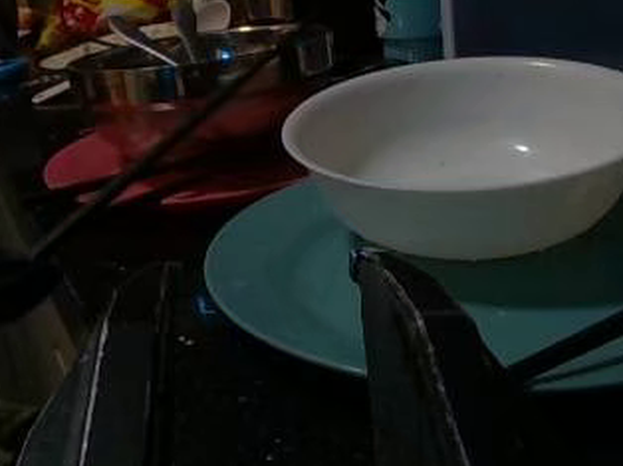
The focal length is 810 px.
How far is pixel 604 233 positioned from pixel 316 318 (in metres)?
0.121

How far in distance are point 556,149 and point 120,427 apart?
333mm

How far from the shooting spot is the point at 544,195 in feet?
0.929

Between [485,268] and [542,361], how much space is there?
0.295ft

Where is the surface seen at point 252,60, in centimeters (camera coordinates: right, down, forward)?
(-3.4, -9.9, 44.9)

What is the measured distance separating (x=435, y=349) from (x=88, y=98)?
0.429 meters

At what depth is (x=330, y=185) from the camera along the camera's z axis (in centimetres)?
31.4

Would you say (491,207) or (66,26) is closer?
(491,207)

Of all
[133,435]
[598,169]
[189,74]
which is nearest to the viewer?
[133,435]

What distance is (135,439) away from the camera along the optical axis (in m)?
0.073

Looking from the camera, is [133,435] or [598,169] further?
[598,169]

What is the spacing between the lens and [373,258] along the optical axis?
0.106 metres

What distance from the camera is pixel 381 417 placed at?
10.2cm

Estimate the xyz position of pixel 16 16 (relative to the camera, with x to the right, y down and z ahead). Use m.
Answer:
(-0.421, -0.309, 1.080)

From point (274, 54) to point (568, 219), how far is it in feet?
0.691

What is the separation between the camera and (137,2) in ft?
3.653

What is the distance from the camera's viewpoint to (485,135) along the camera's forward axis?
40.1 centimetres

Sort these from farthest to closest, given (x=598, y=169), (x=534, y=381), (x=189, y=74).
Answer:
(x=189, y=74) > (x=598, y=169) > (x=534, y=381)

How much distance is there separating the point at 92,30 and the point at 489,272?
931mm

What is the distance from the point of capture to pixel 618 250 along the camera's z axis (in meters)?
0.319

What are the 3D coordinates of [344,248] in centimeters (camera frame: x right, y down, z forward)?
(1.3, 0.6, 35.5)

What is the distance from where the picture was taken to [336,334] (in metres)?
0.290

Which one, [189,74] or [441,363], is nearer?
[441,363]
